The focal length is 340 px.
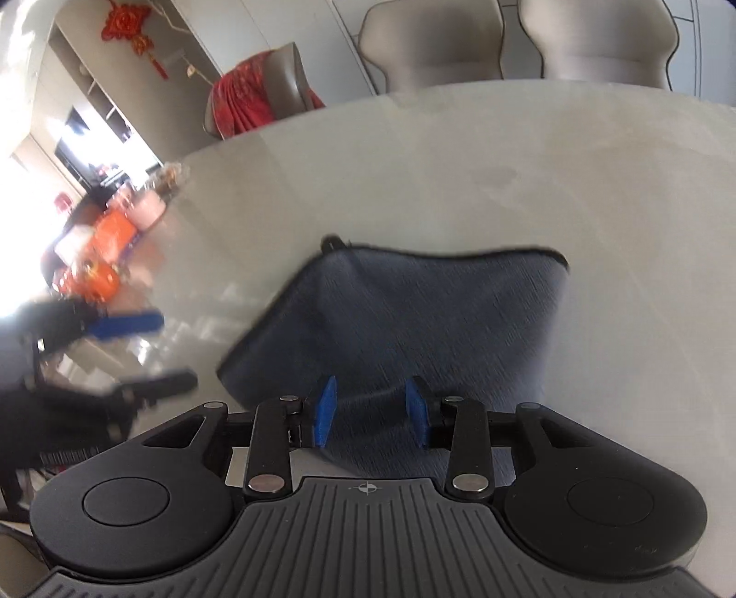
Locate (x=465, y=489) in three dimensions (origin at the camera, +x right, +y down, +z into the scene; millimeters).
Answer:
(18, 34, 55)

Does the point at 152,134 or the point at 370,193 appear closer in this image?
the point at 370,193

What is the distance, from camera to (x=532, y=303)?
163 millimetres

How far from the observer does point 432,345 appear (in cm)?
16.5

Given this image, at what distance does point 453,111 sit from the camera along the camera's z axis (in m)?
0.362

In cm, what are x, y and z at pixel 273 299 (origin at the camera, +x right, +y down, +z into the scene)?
(-8.2, -0.6, 28.3)

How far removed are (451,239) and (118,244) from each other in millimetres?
652

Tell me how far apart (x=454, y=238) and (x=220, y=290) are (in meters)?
0.232

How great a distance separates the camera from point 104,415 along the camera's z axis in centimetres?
12.7

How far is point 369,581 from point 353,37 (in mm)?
1428

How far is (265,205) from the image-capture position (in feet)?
1.293

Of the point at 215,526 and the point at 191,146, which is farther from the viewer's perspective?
the point at 191,146

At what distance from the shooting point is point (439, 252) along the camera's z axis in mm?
240

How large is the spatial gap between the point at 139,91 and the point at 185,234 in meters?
2.743

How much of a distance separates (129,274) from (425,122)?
53.1cm

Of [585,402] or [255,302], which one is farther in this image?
[255,302]

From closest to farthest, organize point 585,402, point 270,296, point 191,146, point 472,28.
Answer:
point 585,402 → point 270,296 → point 472,28 → point 191,146

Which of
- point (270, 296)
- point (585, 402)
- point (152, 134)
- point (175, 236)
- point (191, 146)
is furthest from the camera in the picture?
point (191, 146)

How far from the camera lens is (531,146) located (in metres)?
0.271

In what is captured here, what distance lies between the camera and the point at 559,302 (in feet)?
0.530

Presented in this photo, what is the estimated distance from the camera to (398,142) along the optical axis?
35.9 cm

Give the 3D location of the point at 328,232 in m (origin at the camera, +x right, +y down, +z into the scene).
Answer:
(-0.038, -0.067, 0.306)

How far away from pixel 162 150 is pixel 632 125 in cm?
317.0
